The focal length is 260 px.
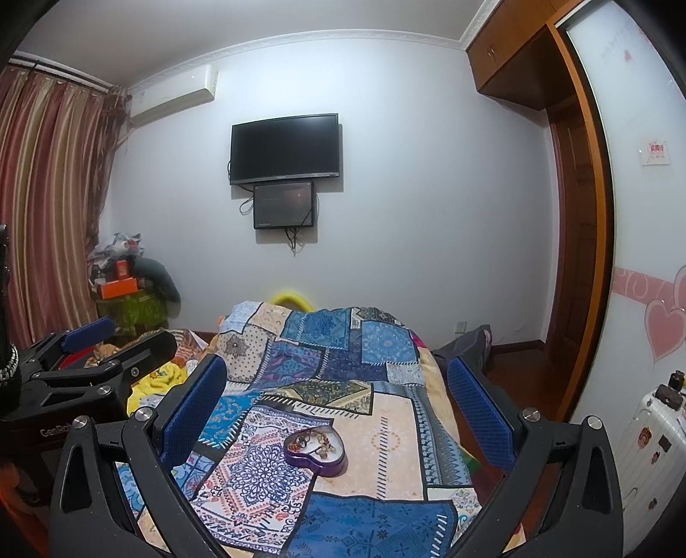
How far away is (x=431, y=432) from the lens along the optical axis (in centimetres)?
42.8

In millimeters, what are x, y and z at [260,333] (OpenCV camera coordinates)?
(-267, 179, 928)

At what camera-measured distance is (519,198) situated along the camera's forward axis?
60.80 inches

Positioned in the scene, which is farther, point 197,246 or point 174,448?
point 197,246

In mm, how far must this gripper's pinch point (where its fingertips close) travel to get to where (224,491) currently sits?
344

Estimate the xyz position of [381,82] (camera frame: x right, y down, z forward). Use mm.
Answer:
(333, -1415, 1445)

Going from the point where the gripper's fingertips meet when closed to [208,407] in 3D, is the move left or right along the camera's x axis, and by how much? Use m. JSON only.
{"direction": "left", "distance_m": 0.054}

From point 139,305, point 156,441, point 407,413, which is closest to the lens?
point 156,441

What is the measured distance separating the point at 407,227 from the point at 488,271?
2.295 feet

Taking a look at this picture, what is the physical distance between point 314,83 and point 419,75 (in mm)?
766

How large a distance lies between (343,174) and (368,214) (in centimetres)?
31.0

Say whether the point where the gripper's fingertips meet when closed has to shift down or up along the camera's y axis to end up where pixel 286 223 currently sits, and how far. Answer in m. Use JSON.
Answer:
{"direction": "up", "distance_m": 0.414}

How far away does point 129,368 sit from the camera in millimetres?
98

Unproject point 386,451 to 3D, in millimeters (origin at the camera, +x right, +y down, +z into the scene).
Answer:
(91, 294, 391)

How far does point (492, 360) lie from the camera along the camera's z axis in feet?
5.62

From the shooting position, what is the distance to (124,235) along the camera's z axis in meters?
1.64

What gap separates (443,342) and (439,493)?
166.4 centimetres

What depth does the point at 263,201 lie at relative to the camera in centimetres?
158.9

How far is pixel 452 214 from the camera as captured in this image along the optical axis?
161.3cm

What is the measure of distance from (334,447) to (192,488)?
0.801ft

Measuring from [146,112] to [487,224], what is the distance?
284.8 centimetres

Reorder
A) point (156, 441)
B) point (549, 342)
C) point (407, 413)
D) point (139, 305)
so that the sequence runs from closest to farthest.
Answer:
1. point (156, 441)
2. point (407, 413)
3. point (139, 305)
4. point (549, 342)

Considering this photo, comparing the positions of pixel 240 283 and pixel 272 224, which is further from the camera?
pixel 240 283

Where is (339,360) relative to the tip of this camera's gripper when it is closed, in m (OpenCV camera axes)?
(0.019, 0.221, 0.741)

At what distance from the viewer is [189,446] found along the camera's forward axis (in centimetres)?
7.6

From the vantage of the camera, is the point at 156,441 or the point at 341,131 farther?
the point at 341,131

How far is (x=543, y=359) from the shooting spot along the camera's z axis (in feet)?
5.21
